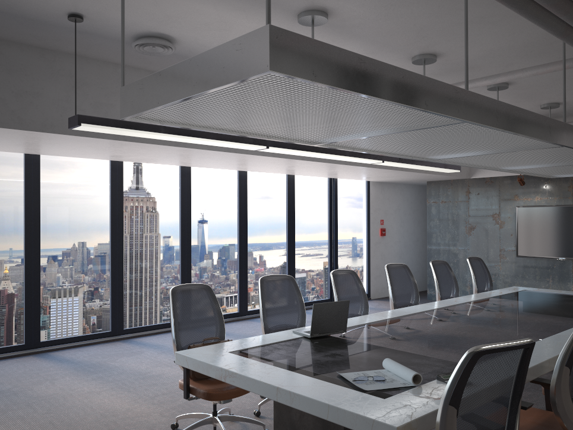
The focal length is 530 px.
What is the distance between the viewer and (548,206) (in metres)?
9.40

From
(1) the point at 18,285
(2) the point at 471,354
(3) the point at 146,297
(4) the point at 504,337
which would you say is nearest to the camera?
(2) the point at 471,354

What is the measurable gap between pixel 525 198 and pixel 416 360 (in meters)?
7.37

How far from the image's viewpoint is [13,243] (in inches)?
261

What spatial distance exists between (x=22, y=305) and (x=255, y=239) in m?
3.93

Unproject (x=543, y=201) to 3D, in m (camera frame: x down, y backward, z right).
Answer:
(-0.24, -9.58, 4.66)

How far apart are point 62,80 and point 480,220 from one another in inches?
321

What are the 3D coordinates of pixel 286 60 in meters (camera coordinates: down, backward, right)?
(-0.65, -2.23, 0.00)

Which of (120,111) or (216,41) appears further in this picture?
(216,41)

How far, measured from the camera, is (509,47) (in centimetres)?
512

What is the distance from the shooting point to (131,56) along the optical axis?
17.4ft

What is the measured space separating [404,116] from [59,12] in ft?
9.48

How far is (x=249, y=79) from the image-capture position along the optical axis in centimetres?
230

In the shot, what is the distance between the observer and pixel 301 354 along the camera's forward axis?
3681 mm

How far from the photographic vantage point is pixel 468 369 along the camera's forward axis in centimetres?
221

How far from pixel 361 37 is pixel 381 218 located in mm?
7213

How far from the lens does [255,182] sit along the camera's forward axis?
9.35 metres

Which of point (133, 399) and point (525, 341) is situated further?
point (133, 399)

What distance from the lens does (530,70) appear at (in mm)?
5228

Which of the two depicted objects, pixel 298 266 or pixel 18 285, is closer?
pixel 18 285

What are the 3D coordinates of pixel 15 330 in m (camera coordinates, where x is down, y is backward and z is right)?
(1.46, -6.63, -3.43)

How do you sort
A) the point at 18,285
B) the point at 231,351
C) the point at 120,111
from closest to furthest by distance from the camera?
the point at 120,111
the point at 231,351
the point at 18,285

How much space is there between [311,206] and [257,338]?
6.29m
